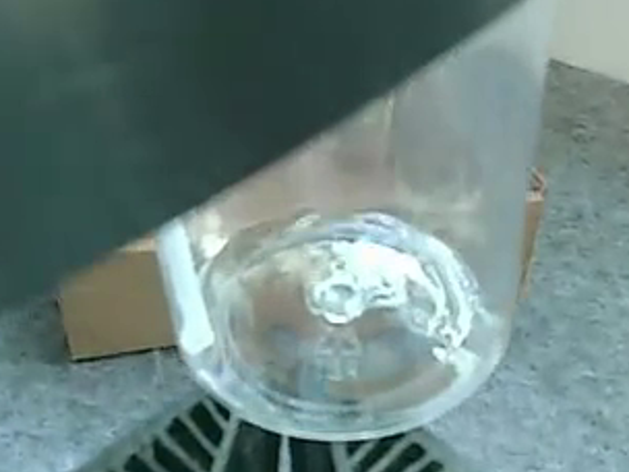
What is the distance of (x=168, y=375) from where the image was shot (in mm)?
283

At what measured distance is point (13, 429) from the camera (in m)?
0.265

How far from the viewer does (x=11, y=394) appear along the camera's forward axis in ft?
0.902

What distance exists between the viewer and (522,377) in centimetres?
28.6

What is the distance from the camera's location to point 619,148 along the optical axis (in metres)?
0.402

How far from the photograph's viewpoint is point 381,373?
4.25 inches

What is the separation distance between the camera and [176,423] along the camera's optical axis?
0.361ft

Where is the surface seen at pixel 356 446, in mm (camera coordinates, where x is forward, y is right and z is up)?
(109, 5, -24)

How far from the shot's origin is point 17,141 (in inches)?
1.53

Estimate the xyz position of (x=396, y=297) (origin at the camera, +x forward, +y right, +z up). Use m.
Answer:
(0.107, 0.009, -0.007)

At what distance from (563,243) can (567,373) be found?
0.230 feet

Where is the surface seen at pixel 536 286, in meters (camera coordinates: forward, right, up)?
(0.322, 0.077, -0.018)

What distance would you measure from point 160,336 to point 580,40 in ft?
0.932

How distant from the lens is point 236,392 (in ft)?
0.362
